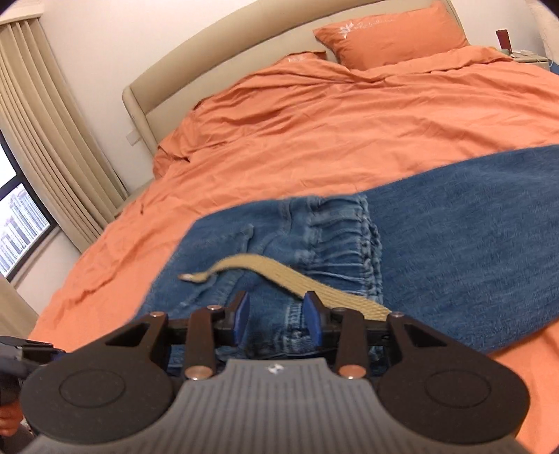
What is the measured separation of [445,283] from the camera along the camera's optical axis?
0.549 feet

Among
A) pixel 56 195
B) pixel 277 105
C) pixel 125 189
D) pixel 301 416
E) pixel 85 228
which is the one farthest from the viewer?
pixel 125 189

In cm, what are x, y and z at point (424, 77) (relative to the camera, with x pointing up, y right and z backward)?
(44.3, 41.1, -54.3)

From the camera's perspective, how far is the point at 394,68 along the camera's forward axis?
0.71 m

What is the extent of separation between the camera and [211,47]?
1.06 metres

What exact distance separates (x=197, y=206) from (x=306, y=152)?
24.2 centimetres

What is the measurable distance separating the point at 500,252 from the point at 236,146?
2.275 ft

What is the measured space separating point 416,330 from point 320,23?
137.4 cm

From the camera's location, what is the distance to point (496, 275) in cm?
14.6

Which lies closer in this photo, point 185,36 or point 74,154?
point 185,36

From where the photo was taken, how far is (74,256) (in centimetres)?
126.8

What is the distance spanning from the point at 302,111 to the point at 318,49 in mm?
617

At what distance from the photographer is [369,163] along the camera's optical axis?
0.35 metres

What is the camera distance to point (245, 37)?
3.351ft

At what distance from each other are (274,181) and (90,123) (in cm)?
187.1

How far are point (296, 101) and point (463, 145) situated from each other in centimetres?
67.1

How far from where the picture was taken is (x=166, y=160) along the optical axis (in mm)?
1100

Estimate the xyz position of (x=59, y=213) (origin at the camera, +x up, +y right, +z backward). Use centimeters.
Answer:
(12.5, -127.1, -111.0)

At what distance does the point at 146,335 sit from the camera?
0.234ft

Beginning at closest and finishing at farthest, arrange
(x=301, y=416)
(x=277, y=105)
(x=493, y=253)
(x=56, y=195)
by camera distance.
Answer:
(x=301, y=416), (x=493, y=253), (x=277, y=105), (x=56, y=195)

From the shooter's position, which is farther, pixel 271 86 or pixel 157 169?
pixel 157 169

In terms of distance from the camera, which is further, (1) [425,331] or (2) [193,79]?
(2) [193,79]

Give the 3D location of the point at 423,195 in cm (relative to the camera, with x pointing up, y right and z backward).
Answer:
(4.3, 15.7, -24.6)
